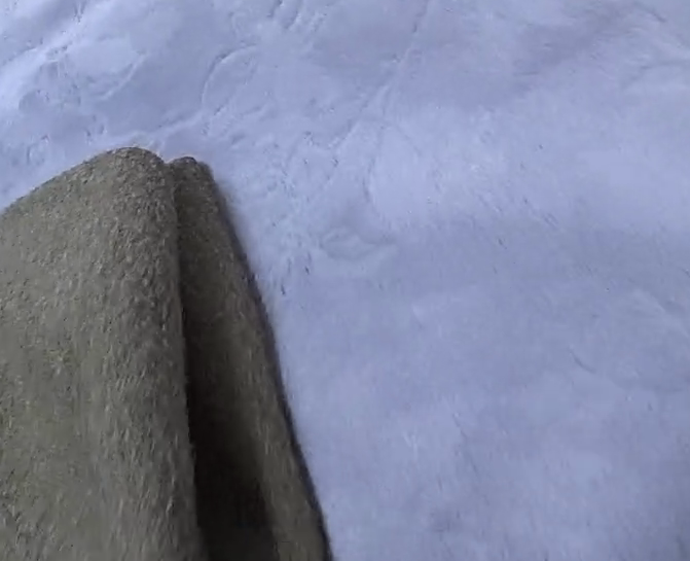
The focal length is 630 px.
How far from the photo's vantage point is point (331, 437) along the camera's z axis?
143 mm

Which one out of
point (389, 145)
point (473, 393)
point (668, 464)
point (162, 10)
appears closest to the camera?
point (668, 464)

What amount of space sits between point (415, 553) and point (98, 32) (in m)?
0.218

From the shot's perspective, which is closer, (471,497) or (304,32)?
(471,497)

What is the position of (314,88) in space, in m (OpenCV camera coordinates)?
(-0.006, -0.054, 0.174)

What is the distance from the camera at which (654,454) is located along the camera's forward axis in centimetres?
10.9

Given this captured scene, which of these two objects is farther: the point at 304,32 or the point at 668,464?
the point at 304,32

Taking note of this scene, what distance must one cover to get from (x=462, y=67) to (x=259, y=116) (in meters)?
0.062

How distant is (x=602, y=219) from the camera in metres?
0.128

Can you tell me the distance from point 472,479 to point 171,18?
174 mm

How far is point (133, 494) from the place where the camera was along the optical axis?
0.370ft

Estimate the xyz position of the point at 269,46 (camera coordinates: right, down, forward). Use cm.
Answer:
(-1.8, -7.1, 18.3)

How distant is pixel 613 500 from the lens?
111mm

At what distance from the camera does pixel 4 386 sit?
0.148 metres

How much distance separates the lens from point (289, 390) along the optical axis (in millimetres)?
151

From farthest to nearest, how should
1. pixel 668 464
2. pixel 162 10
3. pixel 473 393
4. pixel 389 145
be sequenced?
pixel 162 10, pixel 389 145, pixel 473 393, pixel 668 464

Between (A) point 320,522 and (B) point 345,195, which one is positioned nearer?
(A) point 320,522

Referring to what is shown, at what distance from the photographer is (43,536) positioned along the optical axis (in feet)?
0.401

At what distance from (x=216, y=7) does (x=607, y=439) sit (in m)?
0.168

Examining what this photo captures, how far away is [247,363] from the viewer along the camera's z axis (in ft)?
0.494

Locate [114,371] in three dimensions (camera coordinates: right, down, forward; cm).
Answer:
(-4.9, 1.9, 12.8)

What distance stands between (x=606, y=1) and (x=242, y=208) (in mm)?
115

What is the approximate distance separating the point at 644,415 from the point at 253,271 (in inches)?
4.05
